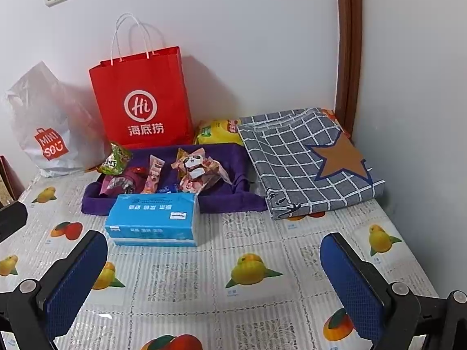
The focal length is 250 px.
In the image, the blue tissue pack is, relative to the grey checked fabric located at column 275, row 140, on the left.
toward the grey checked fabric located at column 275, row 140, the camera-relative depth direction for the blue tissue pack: farther
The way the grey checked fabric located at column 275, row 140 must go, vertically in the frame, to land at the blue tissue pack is down.
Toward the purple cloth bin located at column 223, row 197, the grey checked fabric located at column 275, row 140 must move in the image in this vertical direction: down.
